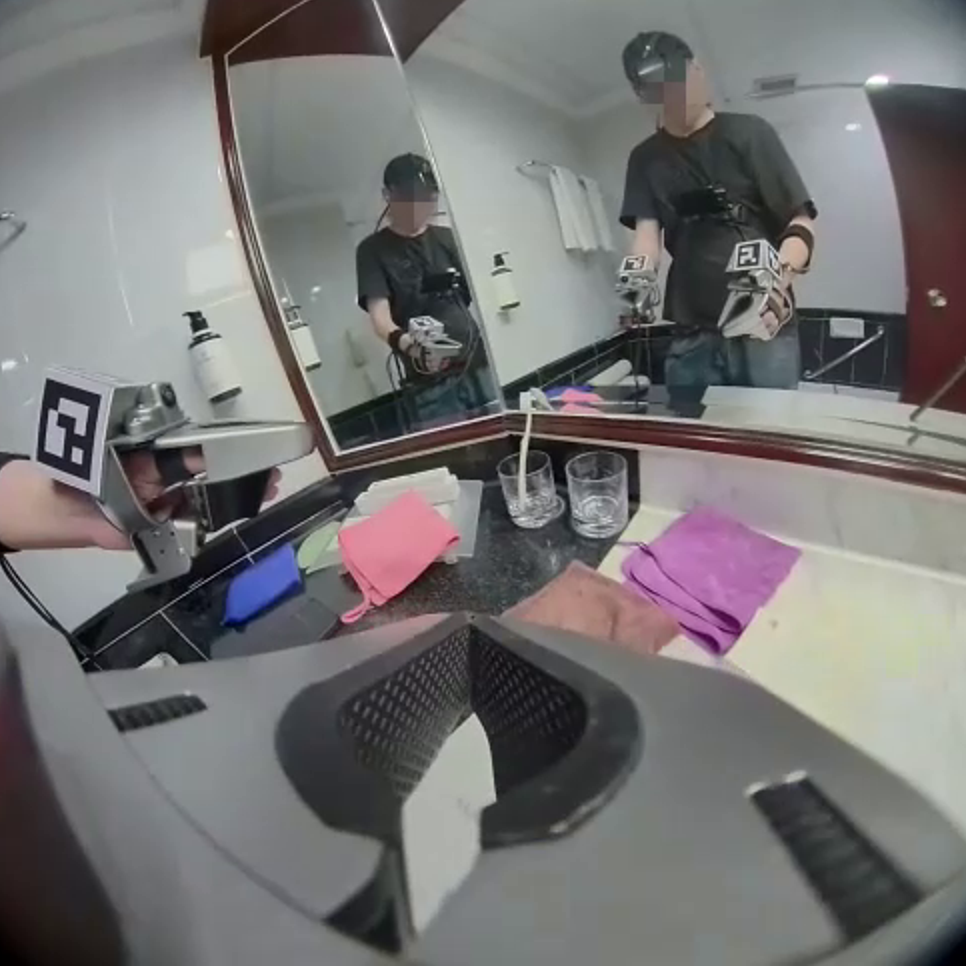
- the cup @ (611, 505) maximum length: 0.11 meters
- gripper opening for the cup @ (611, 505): 0.07 meters
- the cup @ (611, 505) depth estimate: 0.36 meters
